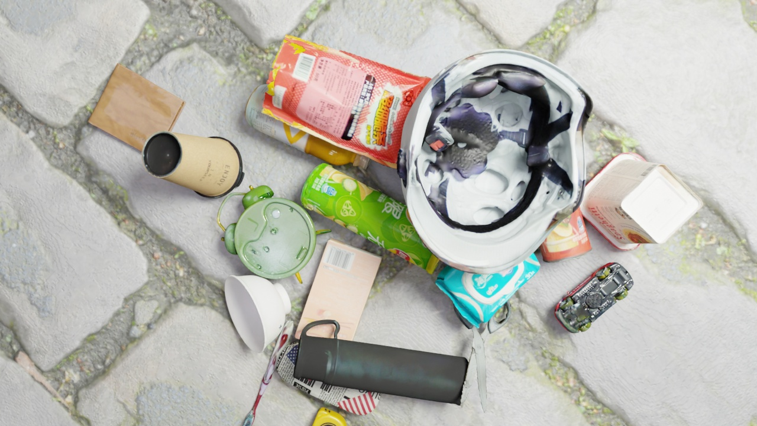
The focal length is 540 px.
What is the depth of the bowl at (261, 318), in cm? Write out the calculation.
Opposite edges: (257, 276), (257, 353)
Real size across the line of sight ≈ 11.2 cm
Apparent size = 353 − 276 = 77 px
Distance = focal length × real size ÷ apparent size = 540 × 11.2 ÷ 77 = 78.5 cm
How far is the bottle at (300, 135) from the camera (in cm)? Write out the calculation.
Opposite edges: (254, 88), (365, 167)
Real size across the line of sight ≈ 19.5 cm
Apparent size = √((365 − 254)² + (167 − 88)²) = 136 px
Distance = focal length × real size ÷ apparent size = 540 × 19.5 ÷ 136 = 77.4 cm
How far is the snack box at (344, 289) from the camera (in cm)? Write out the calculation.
Opposite edges: (355, 247), (324, 337)
Real size across the line of sight ≈ 14.2 cm
Apparent size = √((355 − 324)² + (337 − 247)²) = 95 px
Distance = focal length × real size ÷ apparent size = 540 × 14.2 ÷ 95 = 80.7 cm
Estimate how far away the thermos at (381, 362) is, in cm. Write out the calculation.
Opposite edges: (299, 346), (465, 378)
Real size across the line of sight ≈ 24.1 cm
Apparent size = √((465 − 299)² + (378 − 346)²) = 169 px
Distance = focal length × real size ÷ apparent size = 540 × 24.1 ÷ 169 = 77.0 cm
